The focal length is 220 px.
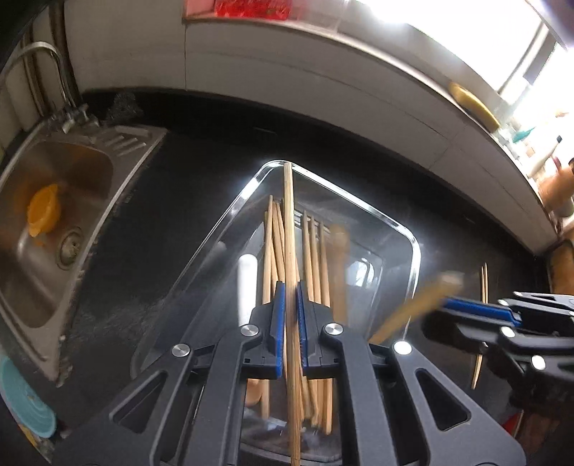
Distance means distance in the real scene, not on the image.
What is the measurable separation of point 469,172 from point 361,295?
320 millimetres

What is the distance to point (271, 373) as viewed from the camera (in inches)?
2.54

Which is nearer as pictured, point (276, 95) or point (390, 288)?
point (390, 288)

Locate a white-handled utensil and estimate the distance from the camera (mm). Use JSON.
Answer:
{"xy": [246, 280], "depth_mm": 205}

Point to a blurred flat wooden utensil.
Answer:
(413, 308)

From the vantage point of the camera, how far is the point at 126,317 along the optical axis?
16.7cm

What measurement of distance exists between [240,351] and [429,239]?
13.61 inches

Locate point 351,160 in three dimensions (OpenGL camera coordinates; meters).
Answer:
(0.105, 0.119, -0.340)

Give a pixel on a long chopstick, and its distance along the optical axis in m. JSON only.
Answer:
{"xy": [289, 222], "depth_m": 0.150}

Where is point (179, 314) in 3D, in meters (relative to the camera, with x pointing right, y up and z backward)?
(-0.100, -0.077, -0.177)

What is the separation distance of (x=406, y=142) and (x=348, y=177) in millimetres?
120

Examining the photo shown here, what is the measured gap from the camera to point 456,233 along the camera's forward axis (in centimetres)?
33.5

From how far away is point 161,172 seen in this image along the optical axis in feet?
0.822

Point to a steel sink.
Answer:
(86, 169)

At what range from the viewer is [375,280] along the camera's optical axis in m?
0.249

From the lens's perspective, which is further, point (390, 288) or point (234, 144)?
point (234, 144)

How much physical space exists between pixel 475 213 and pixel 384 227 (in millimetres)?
322

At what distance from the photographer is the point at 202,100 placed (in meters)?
0.290

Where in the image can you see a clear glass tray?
(389, 219)

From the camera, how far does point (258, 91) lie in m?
0.281

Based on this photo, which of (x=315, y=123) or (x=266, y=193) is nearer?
(x=266, y=193)

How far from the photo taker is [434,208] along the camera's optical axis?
0.345 m
